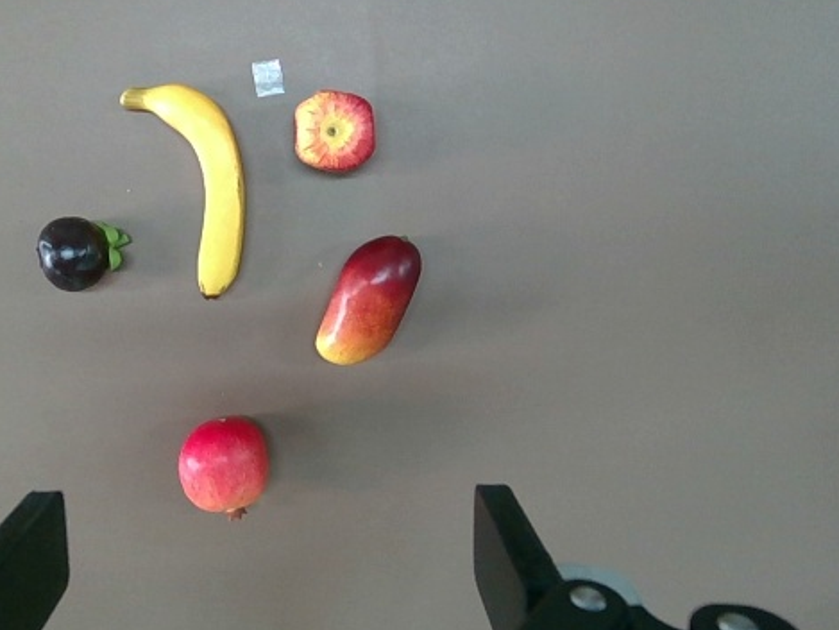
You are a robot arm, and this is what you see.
If the banana were shoved sideways into the apple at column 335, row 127, which side of the banana would take the hit, right or left, as the camera sees it? -> right
Suppose a tracker confused the two and placed the banana at the apple's location. In the image, is its error toward the right or left? -> right
If the small white tag at column 267, row 72 had to be moved to sit on the centre marker, should it go right or left? -> right
